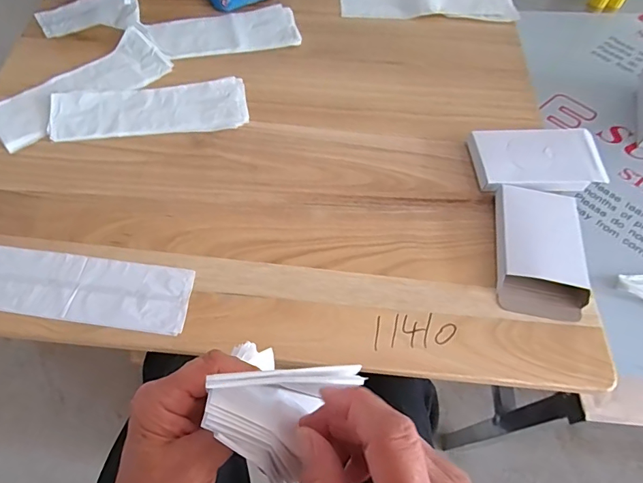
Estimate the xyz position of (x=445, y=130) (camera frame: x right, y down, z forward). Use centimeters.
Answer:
(16.3, -14.6, 62.8)

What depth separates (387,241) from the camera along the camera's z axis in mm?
519

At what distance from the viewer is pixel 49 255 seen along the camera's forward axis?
0.454 metres

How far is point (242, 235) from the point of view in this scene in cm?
49.9

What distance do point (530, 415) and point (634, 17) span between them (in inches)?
29.11

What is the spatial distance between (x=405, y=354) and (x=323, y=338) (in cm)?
8.3

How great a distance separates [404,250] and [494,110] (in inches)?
10.61

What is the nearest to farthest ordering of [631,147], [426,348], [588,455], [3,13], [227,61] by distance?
[426,348] → [227,61] → [631,147] → [588,455] → [3,13]

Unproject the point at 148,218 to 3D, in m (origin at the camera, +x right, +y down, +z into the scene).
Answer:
(-0.201, -0.026, 0.493)

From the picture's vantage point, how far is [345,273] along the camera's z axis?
1.607ft

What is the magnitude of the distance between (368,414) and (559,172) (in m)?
0.504

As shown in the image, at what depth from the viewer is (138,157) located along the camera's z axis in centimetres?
53.4

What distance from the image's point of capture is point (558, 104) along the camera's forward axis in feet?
2.469

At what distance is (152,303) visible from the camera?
44.0cm

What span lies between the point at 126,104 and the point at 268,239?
0.940 ft

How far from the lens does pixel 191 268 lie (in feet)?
1.544

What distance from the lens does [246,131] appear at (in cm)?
58.4

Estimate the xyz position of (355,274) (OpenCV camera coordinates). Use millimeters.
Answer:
(35, 37, 490)

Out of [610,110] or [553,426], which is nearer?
[610,110]

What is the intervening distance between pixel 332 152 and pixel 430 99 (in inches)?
6.90

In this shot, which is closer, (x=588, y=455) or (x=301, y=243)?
(x=301, y=243)

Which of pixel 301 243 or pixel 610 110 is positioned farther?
pixel 610 110

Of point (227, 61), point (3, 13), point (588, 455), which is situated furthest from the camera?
point (3, 13)
